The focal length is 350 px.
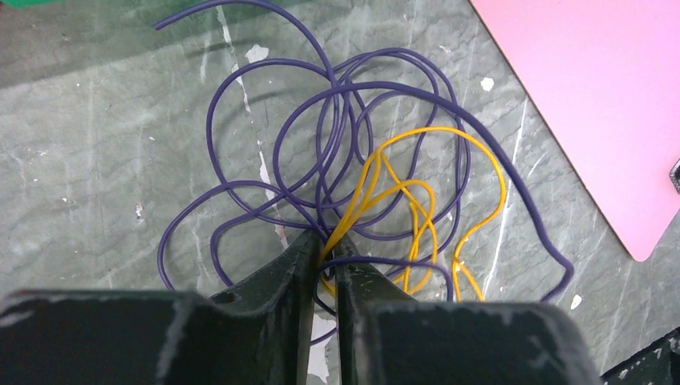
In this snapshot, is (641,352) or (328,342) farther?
(641,352)

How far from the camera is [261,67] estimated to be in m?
0.134

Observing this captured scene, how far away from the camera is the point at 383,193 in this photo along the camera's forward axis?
16.0 cm

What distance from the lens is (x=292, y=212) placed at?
0.484 feet

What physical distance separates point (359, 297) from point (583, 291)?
22.0 centimetres

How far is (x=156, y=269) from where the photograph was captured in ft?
0.435

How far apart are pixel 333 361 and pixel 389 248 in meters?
0.062

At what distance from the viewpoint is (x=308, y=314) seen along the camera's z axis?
0.120 meters

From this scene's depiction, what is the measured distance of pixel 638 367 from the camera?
0.266 m

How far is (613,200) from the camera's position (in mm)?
218

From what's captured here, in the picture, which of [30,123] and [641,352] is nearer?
[30,123]

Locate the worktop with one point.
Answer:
(96, 160)

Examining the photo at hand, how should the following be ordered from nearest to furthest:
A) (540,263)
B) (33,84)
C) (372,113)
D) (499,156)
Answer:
(33,84) → (372,113) → (499,156) → (540,263)

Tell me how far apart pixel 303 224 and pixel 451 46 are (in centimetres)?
10.7

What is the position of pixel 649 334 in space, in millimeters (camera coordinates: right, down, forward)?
(240, 108, 265)

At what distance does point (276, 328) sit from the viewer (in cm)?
6.1

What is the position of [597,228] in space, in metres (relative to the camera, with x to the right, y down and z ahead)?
(0.166, 0.022, 0.220)

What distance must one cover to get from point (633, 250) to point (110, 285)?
30.3 centimetres
